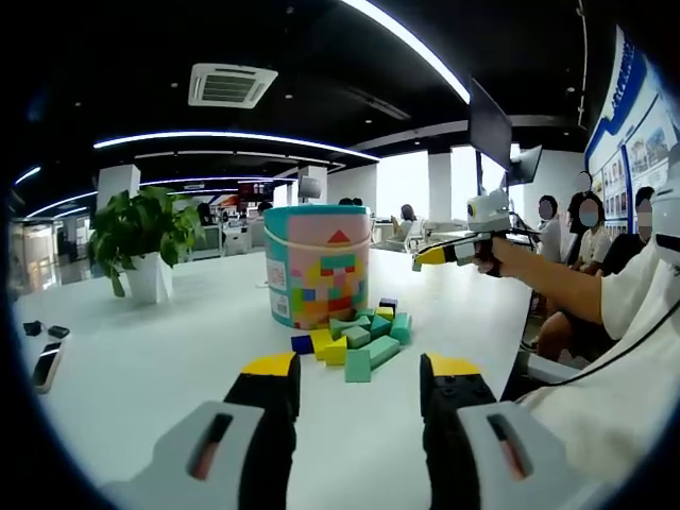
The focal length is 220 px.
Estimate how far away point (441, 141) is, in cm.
438.1
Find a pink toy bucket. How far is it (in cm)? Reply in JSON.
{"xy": [318, 266], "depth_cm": 33.7}
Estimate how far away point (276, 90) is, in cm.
239.5
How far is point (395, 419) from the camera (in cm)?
17.4
